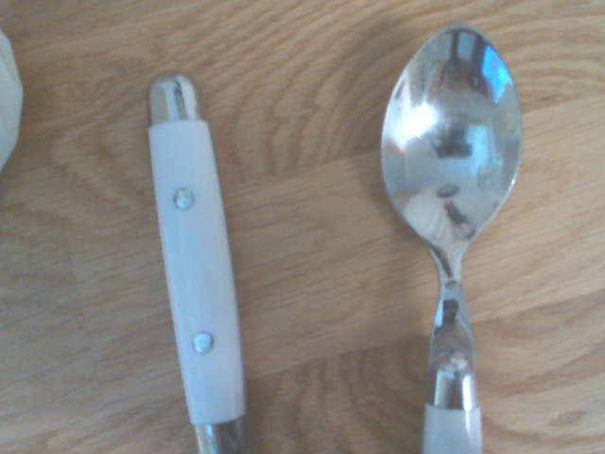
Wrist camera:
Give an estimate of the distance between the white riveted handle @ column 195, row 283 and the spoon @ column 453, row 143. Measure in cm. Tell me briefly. approx 7.0 centimeters
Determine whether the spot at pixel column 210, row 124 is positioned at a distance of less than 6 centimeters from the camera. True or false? False.
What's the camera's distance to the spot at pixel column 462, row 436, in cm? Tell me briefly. Roughly 13.2 centimeters.
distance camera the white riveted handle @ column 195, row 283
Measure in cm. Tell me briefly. That's 13.5 centimeters.
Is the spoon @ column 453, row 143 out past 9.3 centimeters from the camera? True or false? True.
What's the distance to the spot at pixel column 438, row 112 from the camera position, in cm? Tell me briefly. Roughly 13.7 centimeters.
